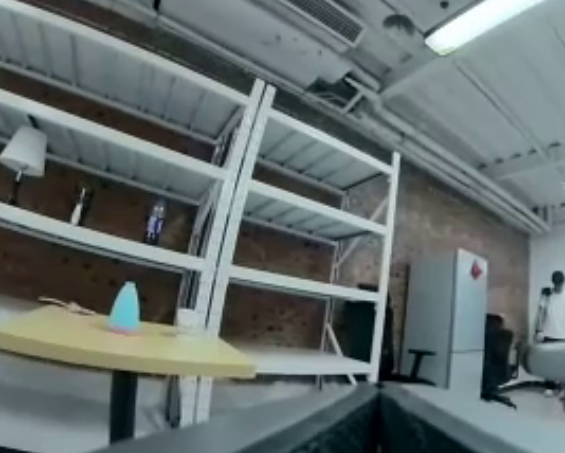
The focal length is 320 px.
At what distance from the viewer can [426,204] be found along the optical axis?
3.098 metres

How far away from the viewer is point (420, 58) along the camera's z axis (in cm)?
209.8

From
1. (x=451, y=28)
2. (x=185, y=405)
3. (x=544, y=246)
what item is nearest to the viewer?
(x=185, y=405)

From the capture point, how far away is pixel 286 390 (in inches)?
82.83

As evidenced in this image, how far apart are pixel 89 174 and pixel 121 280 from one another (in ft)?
2.082

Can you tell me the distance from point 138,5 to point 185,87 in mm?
943

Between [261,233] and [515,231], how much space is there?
401.3cm

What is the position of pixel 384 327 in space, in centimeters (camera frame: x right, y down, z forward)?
(78.5, 82.3, 241.2)

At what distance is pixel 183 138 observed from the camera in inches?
83.53

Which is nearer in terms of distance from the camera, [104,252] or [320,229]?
[104,252]

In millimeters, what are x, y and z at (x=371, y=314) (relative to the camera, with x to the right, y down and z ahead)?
(663, 690, 2358)

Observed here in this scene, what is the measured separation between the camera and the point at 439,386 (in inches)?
82.66

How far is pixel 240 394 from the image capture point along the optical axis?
6.502 feet

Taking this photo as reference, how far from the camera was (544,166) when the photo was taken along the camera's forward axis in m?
2.640

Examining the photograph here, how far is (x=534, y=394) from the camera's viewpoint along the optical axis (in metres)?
2.630

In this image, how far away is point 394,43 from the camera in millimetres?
2146

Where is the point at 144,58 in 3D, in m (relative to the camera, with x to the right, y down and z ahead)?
(-0.677, -0.769, 1.436)

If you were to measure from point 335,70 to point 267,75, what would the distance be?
1.668 feet

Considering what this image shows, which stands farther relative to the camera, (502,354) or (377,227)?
(502,354)

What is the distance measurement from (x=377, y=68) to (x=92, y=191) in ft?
7.358

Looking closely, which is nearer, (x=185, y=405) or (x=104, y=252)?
(x=185, y=405)

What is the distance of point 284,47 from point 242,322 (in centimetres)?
187.7

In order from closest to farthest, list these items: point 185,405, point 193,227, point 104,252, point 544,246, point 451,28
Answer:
point 185,405
point 451,28
point 104,252
point 193,227
point 544,246
